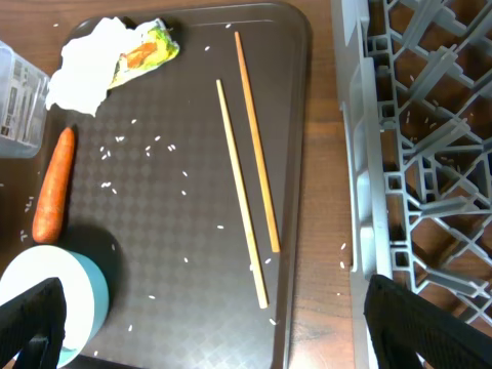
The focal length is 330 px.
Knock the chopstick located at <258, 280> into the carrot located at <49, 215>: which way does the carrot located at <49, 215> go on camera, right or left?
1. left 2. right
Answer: 1
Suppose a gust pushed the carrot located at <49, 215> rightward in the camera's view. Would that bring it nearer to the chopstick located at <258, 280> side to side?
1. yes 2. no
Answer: 1
